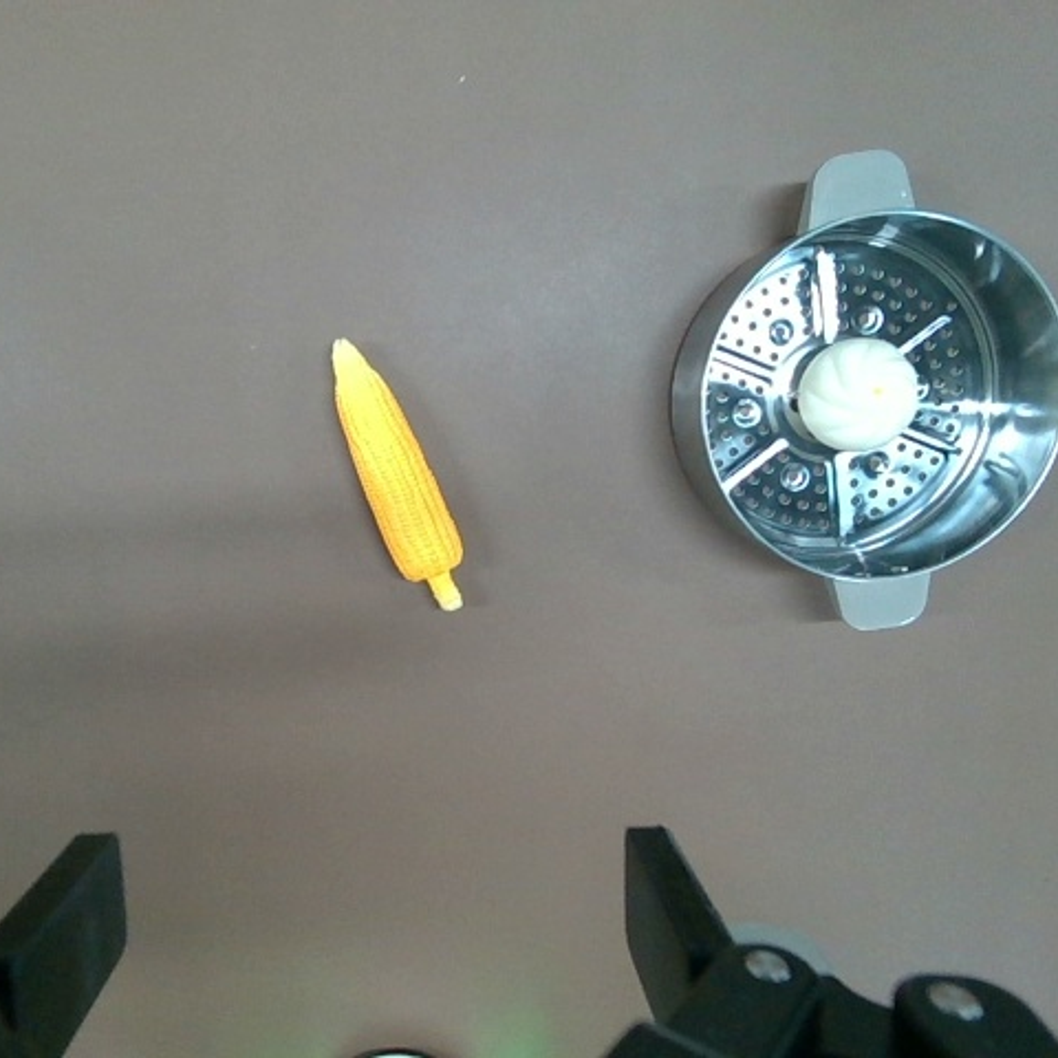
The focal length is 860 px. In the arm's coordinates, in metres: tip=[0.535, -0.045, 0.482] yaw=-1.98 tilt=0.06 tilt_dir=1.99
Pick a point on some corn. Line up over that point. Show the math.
Corn: at (415, 523)
Where the gripper would land: (437, 516)
Offset right in the image ≈ -0.015 m
Offset up in the image ≈ -0.005 m
Image right, in the arm's axes = (cos(yaw), sin(yaw)) = (cos(-1.98), sin(-1.98)) = (-0.398, -0.917)
Image up, in the arm's axes = (-sin(yaw), cos(yaw)) = (0.917, -0.398)
Move = offset right × image right + offset up × image up = -0.015 × (-0.398, -0.917) + (-0.005) × (0.917, -0.398) = (0.001, 0.016) m
Target = tip + move = (0.535, -0.045) + (0.001, 0.016) = (0.536, -0.029) m
Distance to move = √(0.001² + 0.016²) = 0.016 m
Lined up before moving (within 0.02 m)? 0.016 < 0.02, so yes
